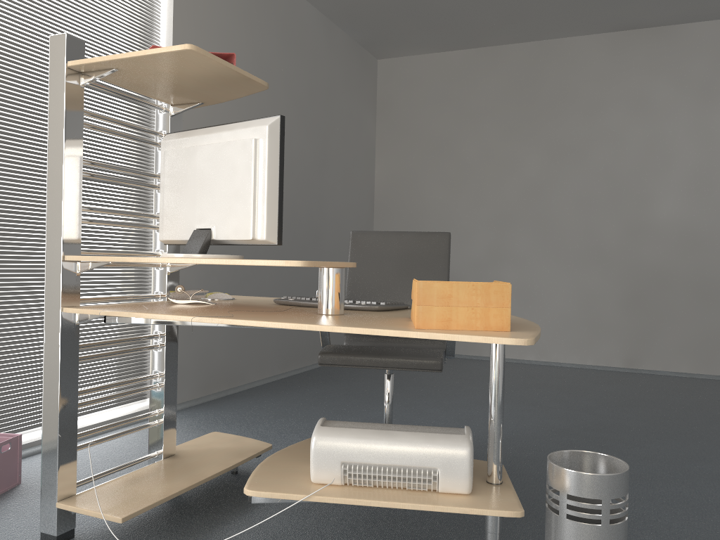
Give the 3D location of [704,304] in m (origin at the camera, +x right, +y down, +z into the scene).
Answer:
(2.89, 0.29, 5.23)

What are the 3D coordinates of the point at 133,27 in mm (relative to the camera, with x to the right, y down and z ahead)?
(-1232, -1323, 3397)

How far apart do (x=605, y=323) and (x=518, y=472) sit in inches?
127

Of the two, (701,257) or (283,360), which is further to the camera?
(701,257)

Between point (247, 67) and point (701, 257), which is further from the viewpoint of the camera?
point (701, 257)

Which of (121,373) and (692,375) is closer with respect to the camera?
(121,373)

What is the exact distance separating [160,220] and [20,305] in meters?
1.19

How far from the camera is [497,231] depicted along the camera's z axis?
5.92 meters

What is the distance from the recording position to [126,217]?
3.39m

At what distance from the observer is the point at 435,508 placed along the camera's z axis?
5.15 ft

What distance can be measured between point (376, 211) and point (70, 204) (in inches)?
182

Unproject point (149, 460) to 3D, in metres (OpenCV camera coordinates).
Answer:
(-0.80, 0.72, 2.36)

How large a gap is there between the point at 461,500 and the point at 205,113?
3.01 metres

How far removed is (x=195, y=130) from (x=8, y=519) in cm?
144

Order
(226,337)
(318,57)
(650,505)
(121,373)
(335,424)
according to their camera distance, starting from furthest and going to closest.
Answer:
(318,57)
(226,337)
(121,373)
(650,505)
(335,424)

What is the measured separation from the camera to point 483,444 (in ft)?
10.2

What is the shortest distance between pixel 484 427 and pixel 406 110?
3786mm

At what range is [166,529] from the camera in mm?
2045

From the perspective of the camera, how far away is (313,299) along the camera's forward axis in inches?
85.7

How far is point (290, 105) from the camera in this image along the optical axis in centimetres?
482

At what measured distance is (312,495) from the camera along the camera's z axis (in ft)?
5.32

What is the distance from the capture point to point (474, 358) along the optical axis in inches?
235

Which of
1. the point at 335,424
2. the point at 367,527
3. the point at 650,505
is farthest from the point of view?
the point at 650,505
